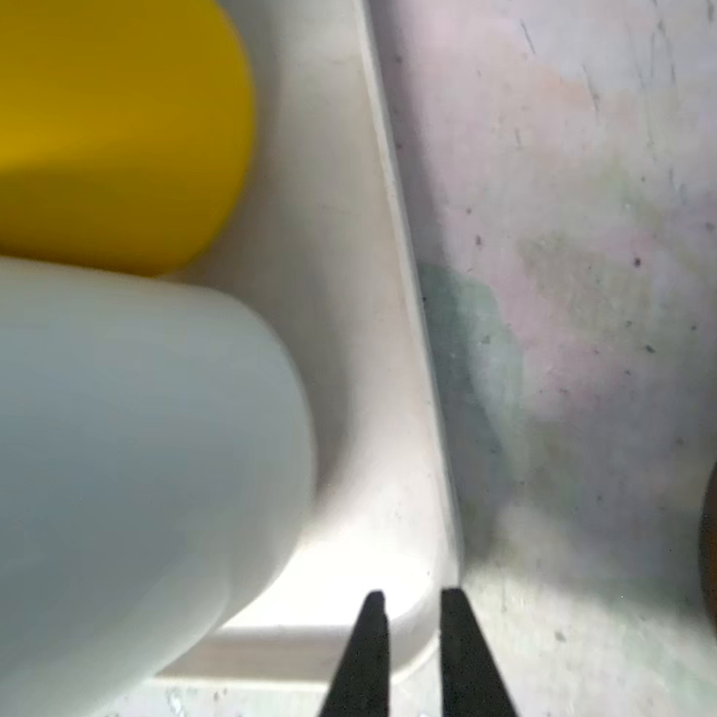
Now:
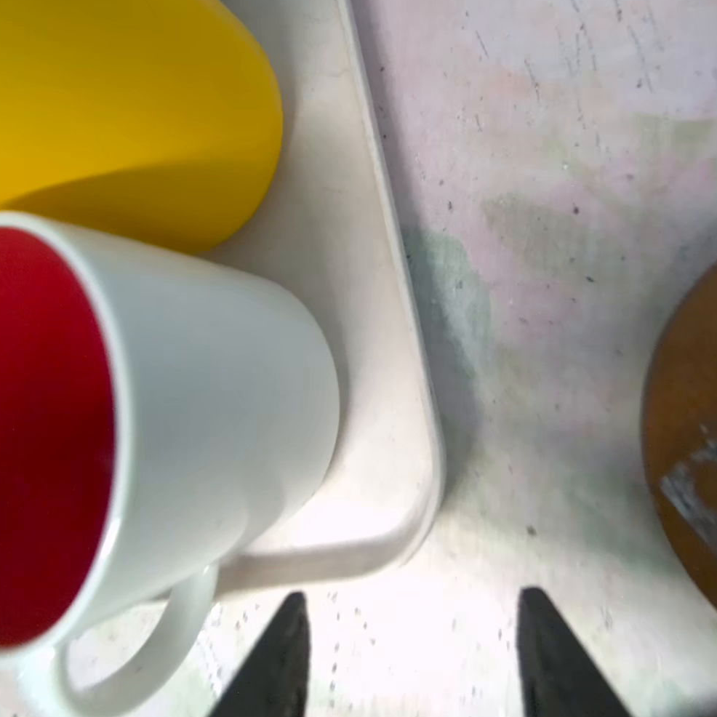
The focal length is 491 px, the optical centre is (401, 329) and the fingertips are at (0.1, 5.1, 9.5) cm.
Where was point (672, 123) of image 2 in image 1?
out of view
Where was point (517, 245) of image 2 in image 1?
[560, 298]
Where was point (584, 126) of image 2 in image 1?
[654, 156]
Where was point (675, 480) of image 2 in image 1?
out of view
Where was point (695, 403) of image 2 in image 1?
out of view
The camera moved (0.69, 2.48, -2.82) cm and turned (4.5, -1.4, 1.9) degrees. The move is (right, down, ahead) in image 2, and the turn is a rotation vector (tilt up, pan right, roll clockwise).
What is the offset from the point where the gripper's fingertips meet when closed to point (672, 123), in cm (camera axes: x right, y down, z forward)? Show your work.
Match in image 1: out of view, so can't triangulate
Depth by eye ≈ 13.5 cm
Right of the camera ≈ 7.5 cm
Down from the camera ≈ -5.3 cm
From the fingertips = (right, down, depth) − fingertips = (7.5, -5.3, 13.5) − (0.1, 5.1, 9.5) = (7.4, -10.4, 4.0) cm
Between the fingers? no
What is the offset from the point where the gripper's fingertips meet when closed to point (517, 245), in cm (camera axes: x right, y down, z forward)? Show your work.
Match in image 1: (560, 298)
Lens distortion: small
With the camera's turn undone = (560, 298) rotated by (-4.5, 1.4, -1.9) degrees = (572, 331)
Shift in y = 331 − 245 = 86 px
Pixels from centre = 331 − 329 = 2 px
Depth = (focal length × move down − pixels from centre × move ahead) / shift = (491 × 2.48 − 2 × (-2.82)) / 86 = (1217.68 − (-5.64)) / 86 = 1223.32 / 86 = 14.2 cm
Right of the camera = (x − centre x) × depth / focal length = (517 − 401) × 14.2 / 491 = 3.4 cm
Down from the camera = (y − centre y) × depth / focal length = (245 − 329) × 14.2 / 491 = -2.4 cm
From the fingertips = (right, down, depth) − fingertips = (3.4, -2.4, 14.2) − (0.1, 5.1, 9.5) = (3.3, -7.5, 4.7) cm
Between the fingers? no
